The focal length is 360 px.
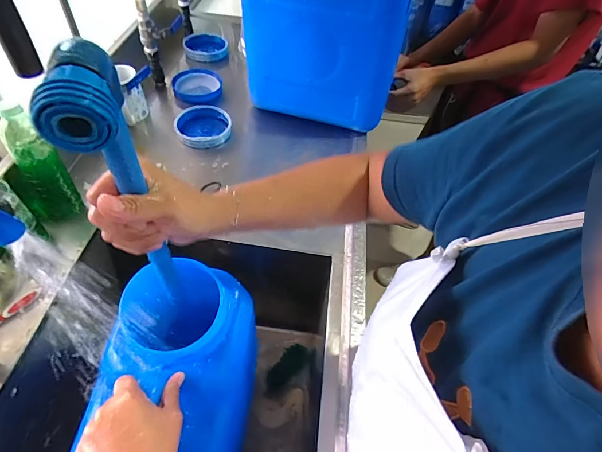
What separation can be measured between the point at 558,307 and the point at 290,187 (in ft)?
0.839

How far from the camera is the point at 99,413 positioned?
12.74 inches

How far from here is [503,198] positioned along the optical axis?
0.807 feet

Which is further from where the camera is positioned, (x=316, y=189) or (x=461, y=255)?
(x=316, y=189)

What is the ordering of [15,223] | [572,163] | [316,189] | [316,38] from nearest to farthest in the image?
1. [572,163]
2. [15,223]
3. [316,189]
4. [316,38]

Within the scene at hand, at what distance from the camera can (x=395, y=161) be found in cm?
37.8

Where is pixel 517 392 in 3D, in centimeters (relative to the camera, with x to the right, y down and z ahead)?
(11.6, 8.9, 19.5)

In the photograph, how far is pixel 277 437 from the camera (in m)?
0.785

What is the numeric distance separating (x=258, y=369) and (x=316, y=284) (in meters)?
0.251

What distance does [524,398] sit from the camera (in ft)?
0.625

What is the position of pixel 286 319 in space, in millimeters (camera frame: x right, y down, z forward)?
(-36, 230, 901)

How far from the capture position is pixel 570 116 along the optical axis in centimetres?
22.7

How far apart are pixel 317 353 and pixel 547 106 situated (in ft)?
2.463

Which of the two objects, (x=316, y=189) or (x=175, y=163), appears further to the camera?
(x=175, y=163)

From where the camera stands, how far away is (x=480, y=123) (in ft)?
0.942

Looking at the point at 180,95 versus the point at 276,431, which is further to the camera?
the point at 180,95

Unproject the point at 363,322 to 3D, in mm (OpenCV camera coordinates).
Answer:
(98, 151, 575)

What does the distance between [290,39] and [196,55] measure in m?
0.390

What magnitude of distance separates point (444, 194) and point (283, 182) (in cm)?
16.0

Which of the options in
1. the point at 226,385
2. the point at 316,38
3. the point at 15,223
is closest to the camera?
the point at 15,223

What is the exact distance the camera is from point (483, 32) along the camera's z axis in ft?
3.385

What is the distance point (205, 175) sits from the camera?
2.526ft

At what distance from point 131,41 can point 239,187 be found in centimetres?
71.9
